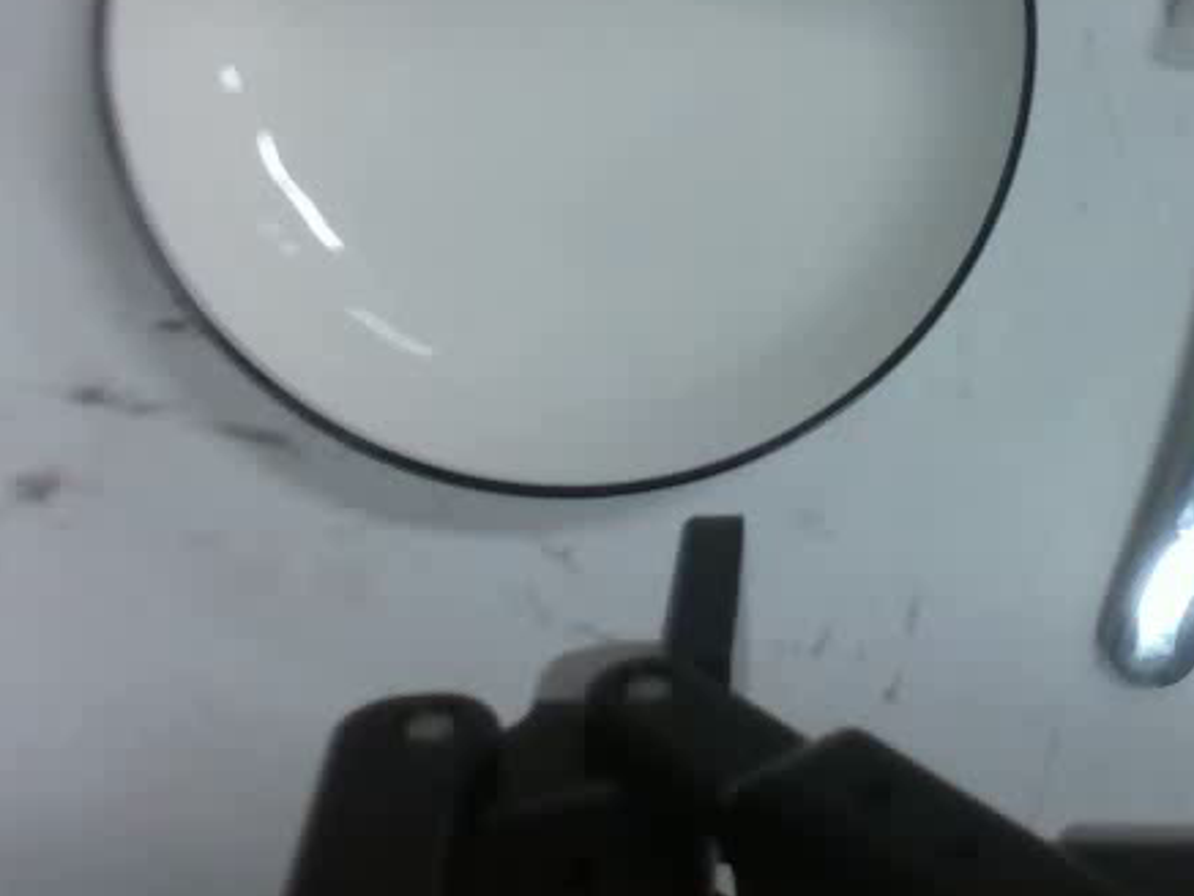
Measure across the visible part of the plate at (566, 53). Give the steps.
True size ≈ 18.0 cm
Edges: (102, 54), (1031, 54)
Apparent size = 1031 - 102 = 929 px
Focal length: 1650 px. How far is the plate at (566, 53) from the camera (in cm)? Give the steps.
Distance = focal length · true size / apparent size = 1650 · 18.0 / 929 = 32.0 cm
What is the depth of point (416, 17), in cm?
34.0
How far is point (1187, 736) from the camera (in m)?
0.377
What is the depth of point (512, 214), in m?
0.346
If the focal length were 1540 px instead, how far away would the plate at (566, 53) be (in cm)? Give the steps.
Distance = focal length · true size / apparent size = 1540 · 18.0 / 929 = 29.8 cm
